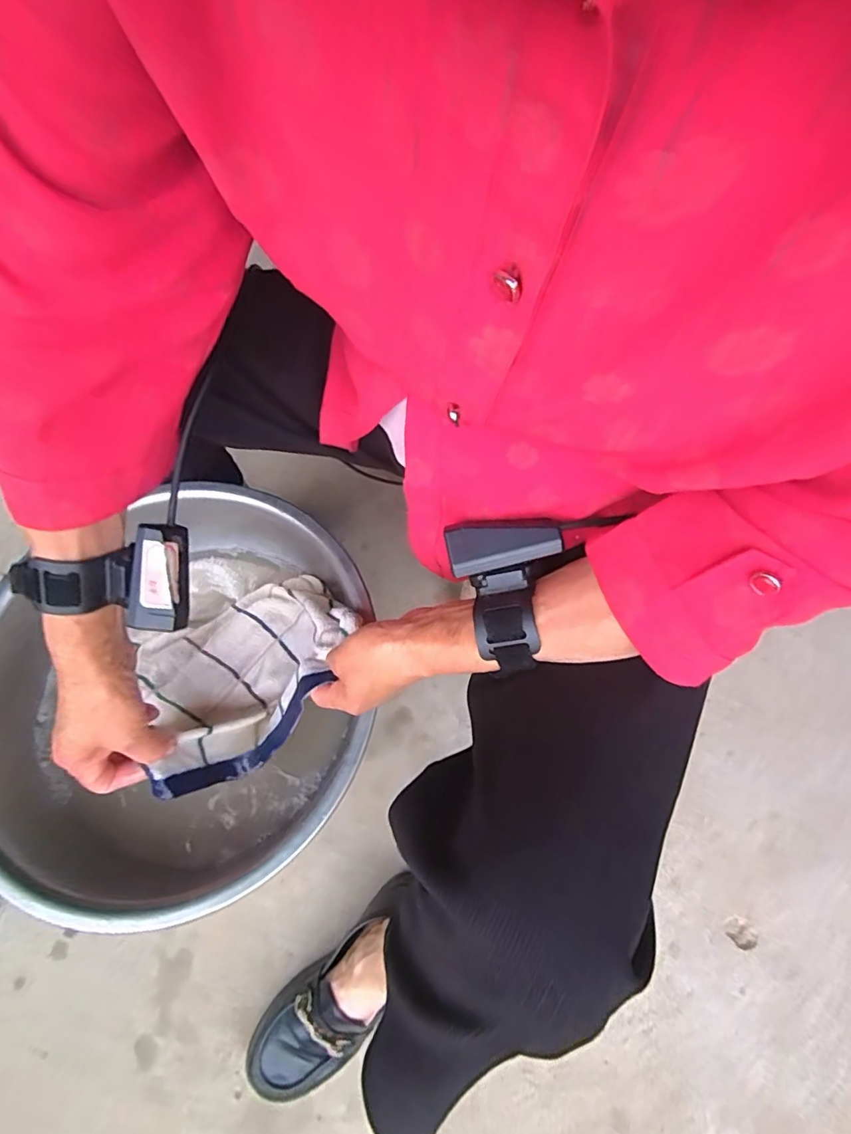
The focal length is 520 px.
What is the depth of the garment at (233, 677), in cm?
46.3
